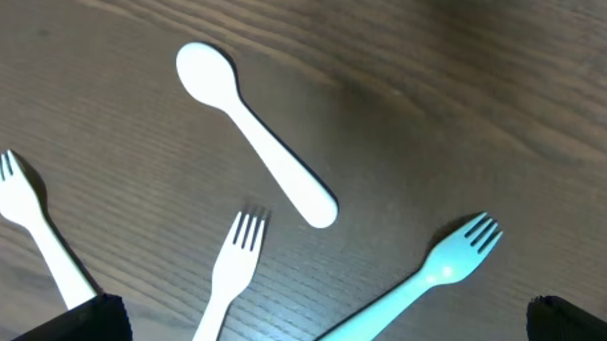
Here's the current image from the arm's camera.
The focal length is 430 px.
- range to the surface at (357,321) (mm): 270
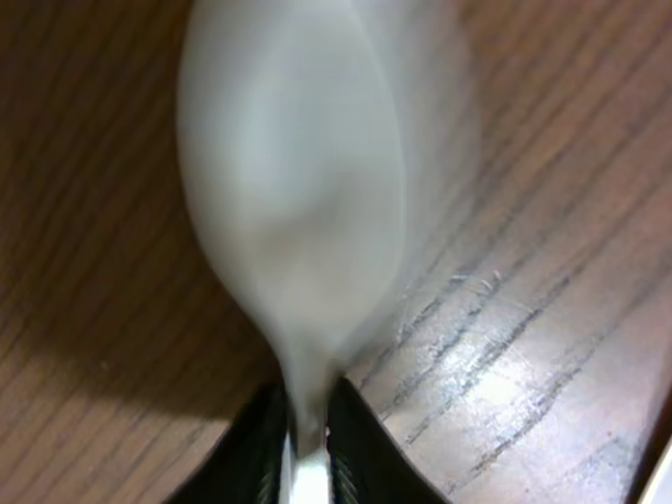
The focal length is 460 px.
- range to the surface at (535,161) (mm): 84
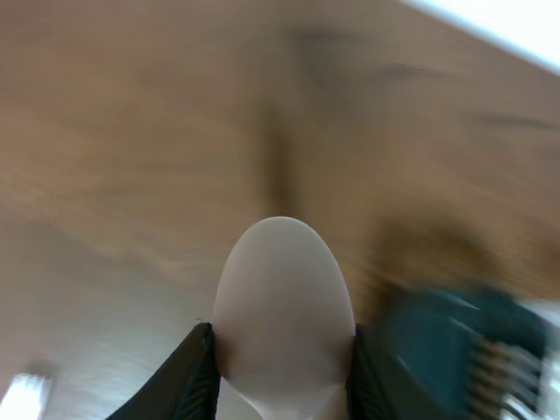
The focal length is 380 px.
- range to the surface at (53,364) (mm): 293
